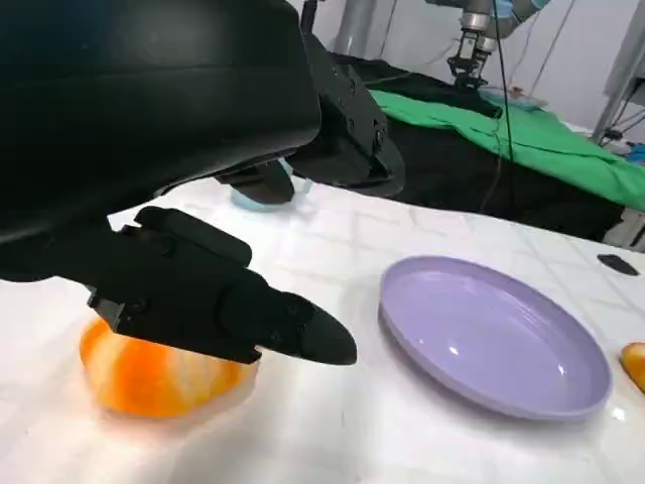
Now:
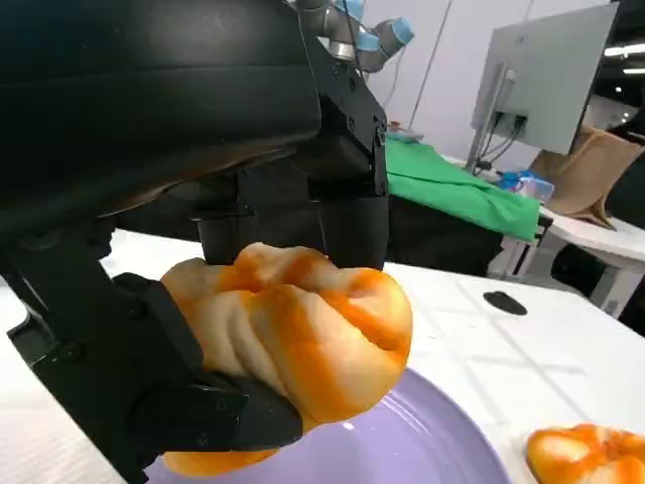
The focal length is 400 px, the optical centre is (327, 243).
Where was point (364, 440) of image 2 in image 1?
[502, 328]
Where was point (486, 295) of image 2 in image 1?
[599, 257]
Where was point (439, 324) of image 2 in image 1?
[556, 272]
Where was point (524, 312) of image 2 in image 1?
[635, 273]
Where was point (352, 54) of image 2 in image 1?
[484, 24]
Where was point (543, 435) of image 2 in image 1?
[634, 344]
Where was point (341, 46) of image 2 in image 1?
[474, 17]
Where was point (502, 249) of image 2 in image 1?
[622, 221]
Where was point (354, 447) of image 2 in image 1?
[496, 330]
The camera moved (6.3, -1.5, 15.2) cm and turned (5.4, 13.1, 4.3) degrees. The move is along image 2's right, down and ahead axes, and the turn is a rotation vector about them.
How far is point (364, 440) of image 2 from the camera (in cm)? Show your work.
Match in image 1: (502, 328)
Lens distortion: small
Without the rotation = (502, 328) rotated by (-5.4, -13.1, -4.3) degrees = (411, 351)
Disparity in y = 351 - 440 = -89 px
Pixels from centre = 351 - 243 = 108 px
Depth = (focal length · move down - pixels from centre · move ahead) / disparity = (400 · (-1.5) - 108 · 15.2) / (-89) = (-600 - 1641.6) / (-89) = -2241.6 / (-89) = 25.2 cm
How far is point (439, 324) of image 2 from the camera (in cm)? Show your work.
Match in image 1: (556, 272)
Lens distortion: small
Without the rotation = (556, 272) rotated by (-5.4, -13.1, -4.3) degrees = (451, 293)
Disparity in y = 293 - 324 = -31 px
Pixels from centre = 293 - 243 = 50 px
Depth = (focal length · move down - pixels from centre · move ahead) / disparity = (400 · (-1.5) - 50 · 15.2) / (-31) = (-600 - 760) / (-31) = -1360 / (-31) = 43.9 cm
